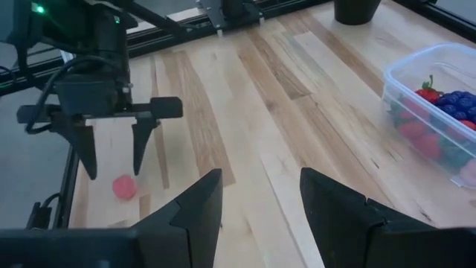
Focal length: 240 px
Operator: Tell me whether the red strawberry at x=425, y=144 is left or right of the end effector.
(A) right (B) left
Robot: A
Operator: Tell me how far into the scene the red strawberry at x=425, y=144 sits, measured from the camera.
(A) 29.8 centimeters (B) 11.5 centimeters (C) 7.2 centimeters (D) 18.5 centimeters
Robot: A
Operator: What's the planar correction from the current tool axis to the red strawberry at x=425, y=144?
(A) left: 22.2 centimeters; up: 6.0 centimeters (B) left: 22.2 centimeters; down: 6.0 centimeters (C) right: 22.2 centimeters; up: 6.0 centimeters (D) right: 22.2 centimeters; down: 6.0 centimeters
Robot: D
